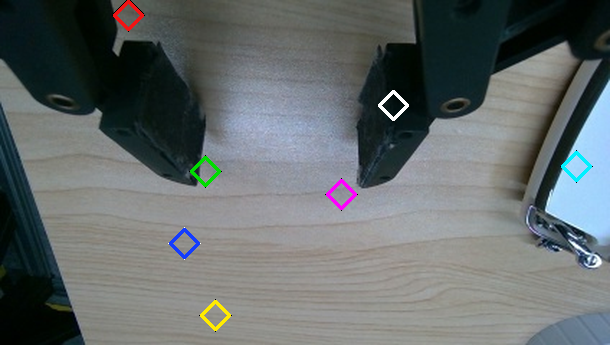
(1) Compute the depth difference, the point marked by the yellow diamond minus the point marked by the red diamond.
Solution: 0.067 m.
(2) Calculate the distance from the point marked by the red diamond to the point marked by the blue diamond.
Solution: 0.089 m.
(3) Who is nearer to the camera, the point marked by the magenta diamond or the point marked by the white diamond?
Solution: The point marked by the white diamond.
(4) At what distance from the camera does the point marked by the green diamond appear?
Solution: 0.118 m.
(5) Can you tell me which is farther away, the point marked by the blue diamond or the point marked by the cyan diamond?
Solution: The point marked by the blue diamond.
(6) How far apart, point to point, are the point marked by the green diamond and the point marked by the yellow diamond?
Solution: 0.085 m.
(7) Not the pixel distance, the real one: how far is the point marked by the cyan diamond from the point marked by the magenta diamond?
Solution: 0.076 m.
